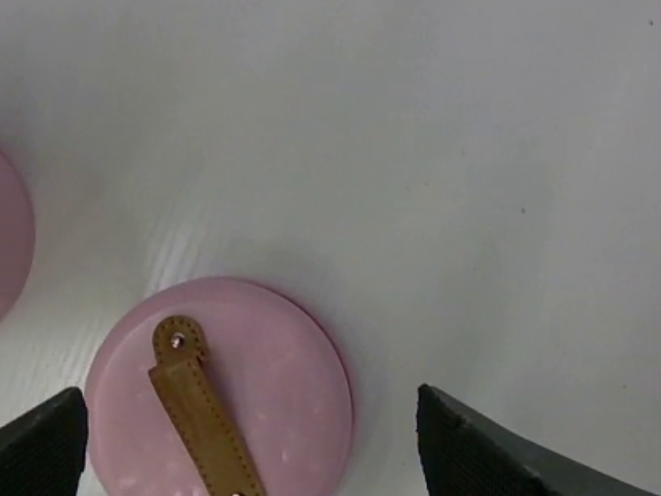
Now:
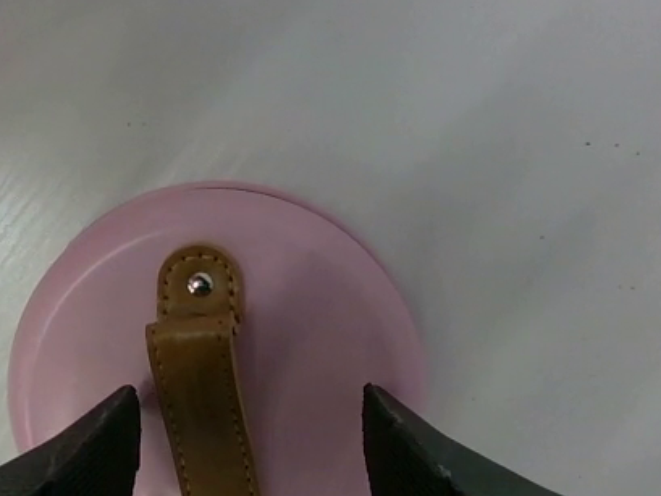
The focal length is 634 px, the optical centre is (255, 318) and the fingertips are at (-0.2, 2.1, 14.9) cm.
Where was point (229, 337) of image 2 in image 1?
[195, 362]
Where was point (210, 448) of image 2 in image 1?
[211, 445]
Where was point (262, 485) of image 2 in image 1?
[252, 462]
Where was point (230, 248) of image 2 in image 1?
[191, 313]
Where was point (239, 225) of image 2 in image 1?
[199, 299]
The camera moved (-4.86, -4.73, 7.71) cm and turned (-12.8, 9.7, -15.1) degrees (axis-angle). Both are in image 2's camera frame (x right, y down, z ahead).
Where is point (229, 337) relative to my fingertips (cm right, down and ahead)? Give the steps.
Match in image 1: (195, 362)
Lens distortion: small
Without the rotation = (195, 362) rotated by (12.8, -9.7, 15.1) degrees = (92, 187)
Parallax in y = 187 − 337 = -150 px
Pixels from centre = 187 − 318 = -131 px
Depth = (focal length × move down − pixels from centre × move ahead) ÷ parallax = (634 × (-4.73) − (-131) × 7.71) ÷ (-150) = (-2998.82 − (-1010.01)) ÷ (-150) = -1988.81 ÷ (-150) = 13.3 cm
Right of the camera = (x − centre x) × depth ÷ focal length = (229 − 255) × 13.3 ÷ 634 = -0.5 cm
Down from the camera = (y − centre y) × depth ÷ focal length = (337 − 318) × 13.3 ÷ 634 = 0.4 cm
Offset = (right, down, depth) − fingertips = (-0.5, 0.4, 13.3) − (-0.2, 2.1, 14.9) = (-0.3, -1.7, -1.6) cm
If I closed now, would that point be between the fingertips? no
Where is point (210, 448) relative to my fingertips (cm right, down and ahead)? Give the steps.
Match in image 1: (211, 445)
Lens distortion: small
Without the rotation = (211, 445) rotated by (12.8, -9.7, 15.1) degrees = (90, 274)
Parallax in y = 274 − 448 = -174 px
Pixels from centre = 274 − 318 = -44 px
Depth = (focal length × move down − pixels from centre × move ahead) ÷ parallax = (634 × (-4.73) − (-44) × 7.71) ÷ (-174) = (-2998.82 − (-339.24)) ÷ (-174) = -2659.58 ÷ (-174) = 15.3 cm
Right of the camera = (x − centre x) × depth ÷ focal length = (210 − 255) × 15.3 ÷ 634 = -1.1 cm
Down from the camera = (y − centre y) × depth ÷ focal length = (448 − 318) × 15.3 ÷ 634 = 3.1 cm
Offset = (right, down, depth) − fingertips = (-1.1, 3.1, 15.3) − (-0.2, 2.1, 14.9) = (-0.9, 1.0, 0.4) cm
If I closed now, would that point be between the fingertips? maybe
